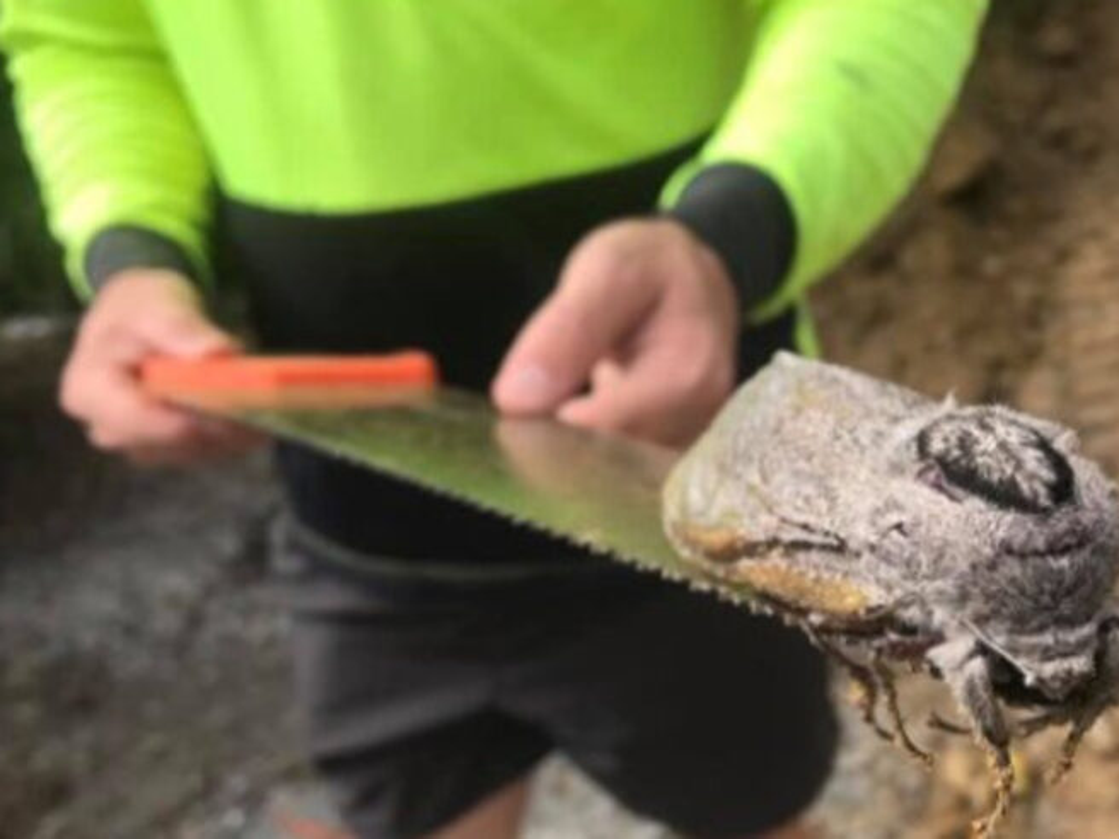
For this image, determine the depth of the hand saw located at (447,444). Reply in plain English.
That's 1.6m.
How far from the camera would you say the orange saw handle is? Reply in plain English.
1.7m from the camera.
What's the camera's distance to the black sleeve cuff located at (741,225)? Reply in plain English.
Depth: 1.7m.
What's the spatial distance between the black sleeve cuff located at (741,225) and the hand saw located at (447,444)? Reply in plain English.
About 0.2m, straight-line.
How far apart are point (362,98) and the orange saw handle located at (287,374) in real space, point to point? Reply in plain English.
About 0.2m apart.
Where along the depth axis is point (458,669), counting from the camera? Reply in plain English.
2.1m from the camera.
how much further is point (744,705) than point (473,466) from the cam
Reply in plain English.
Close to 0.5m.
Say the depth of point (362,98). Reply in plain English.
It's roughly 1.9m from the lens.
